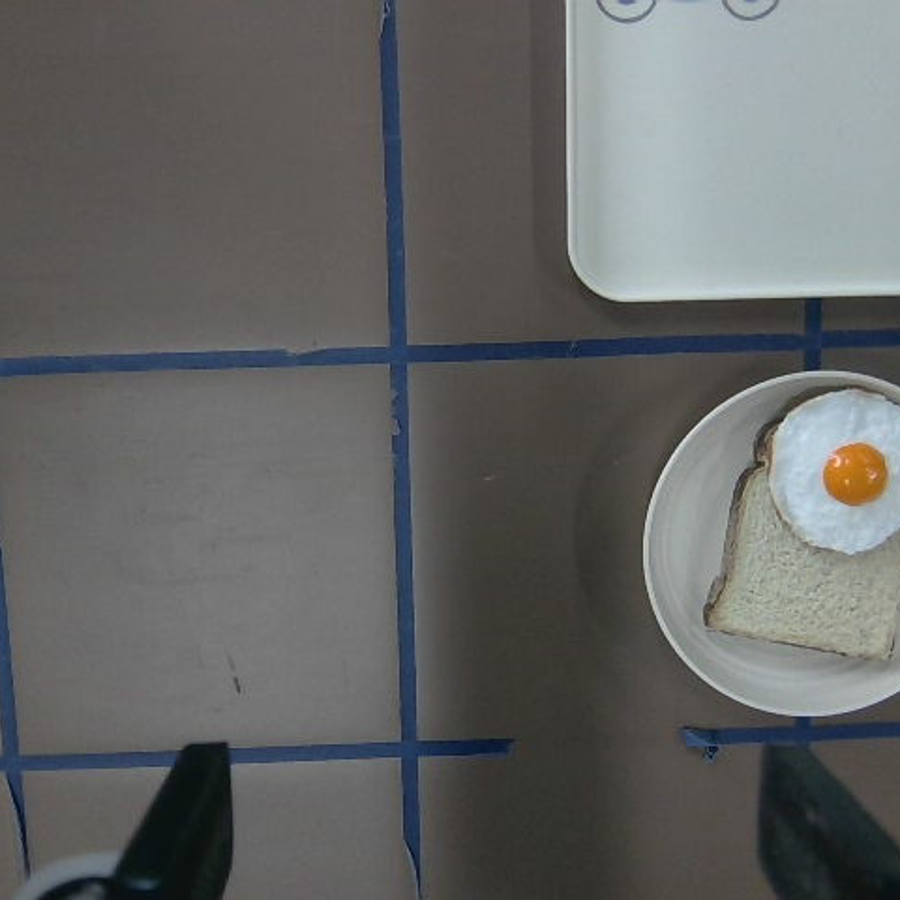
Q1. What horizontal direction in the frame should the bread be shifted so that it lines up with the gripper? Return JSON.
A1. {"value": "left"}

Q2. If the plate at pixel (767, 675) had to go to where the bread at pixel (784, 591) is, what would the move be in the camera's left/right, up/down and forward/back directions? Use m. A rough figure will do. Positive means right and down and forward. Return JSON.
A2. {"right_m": 0.00, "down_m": -0.05, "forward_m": -0.01}

